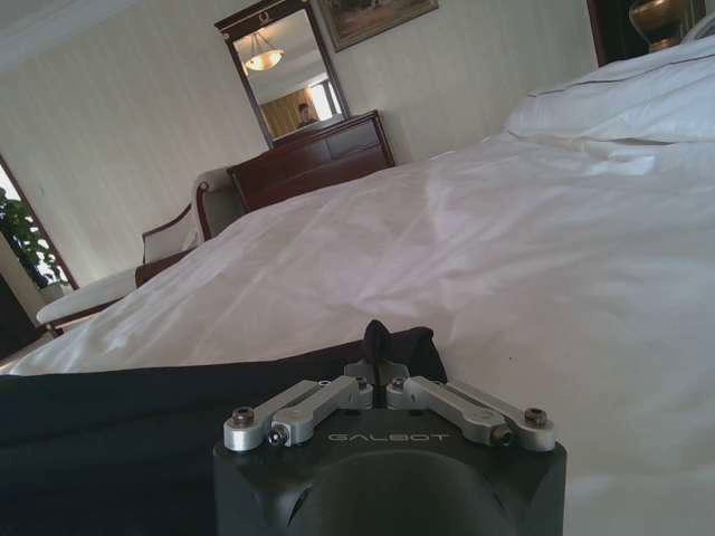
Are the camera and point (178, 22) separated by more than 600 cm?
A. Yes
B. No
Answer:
B
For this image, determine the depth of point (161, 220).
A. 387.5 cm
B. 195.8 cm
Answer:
A
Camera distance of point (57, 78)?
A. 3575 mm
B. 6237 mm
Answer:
A
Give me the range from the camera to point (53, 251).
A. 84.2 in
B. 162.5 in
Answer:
B
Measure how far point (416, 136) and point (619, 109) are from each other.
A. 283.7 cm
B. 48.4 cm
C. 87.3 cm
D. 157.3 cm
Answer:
A
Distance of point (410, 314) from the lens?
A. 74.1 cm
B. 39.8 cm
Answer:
B
